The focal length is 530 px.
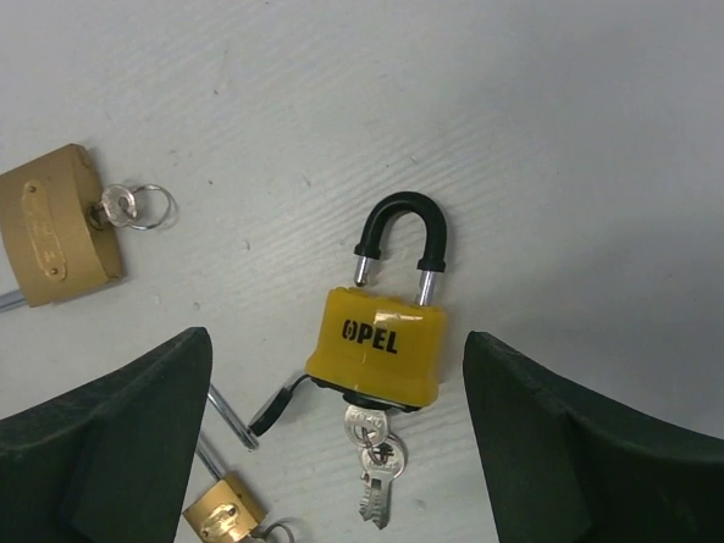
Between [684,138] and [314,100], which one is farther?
[314,100]

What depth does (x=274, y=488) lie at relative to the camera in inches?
9.28

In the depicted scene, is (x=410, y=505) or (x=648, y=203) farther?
(x=410, y=505)

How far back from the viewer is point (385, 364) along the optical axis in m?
0.19

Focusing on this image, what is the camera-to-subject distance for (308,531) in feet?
0.76

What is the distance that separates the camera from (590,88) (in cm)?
19.2

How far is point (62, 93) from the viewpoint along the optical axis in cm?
25.2

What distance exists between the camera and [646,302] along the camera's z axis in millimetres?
192

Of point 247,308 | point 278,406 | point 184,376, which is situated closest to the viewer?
point 184,376

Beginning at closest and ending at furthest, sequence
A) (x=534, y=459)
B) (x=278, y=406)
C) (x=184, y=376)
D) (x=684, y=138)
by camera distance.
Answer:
(x=534, y=459)
(x=184, y=376)
(x=684, y=138)
(x=278, y=406)

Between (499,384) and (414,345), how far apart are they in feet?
0.24

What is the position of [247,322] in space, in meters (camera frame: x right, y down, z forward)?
(-0.051, 0.023, 0.234)

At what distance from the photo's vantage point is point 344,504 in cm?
22.7

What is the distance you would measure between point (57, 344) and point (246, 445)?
0.372 feet

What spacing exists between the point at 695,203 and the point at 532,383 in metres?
0.13

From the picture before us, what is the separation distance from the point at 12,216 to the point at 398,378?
0.20m

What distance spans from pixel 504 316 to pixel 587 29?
108 millimetres

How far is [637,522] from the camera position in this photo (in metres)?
0.06

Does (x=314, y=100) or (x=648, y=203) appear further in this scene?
(x=314, y=100)

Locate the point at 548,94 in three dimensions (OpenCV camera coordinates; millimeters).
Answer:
(68, -65, 196)

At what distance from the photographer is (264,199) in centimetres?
22.8

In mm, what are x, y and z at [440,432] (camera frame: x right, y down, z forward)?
(31, 65, 215)

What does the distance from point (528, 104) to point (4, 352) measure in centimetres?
28.2
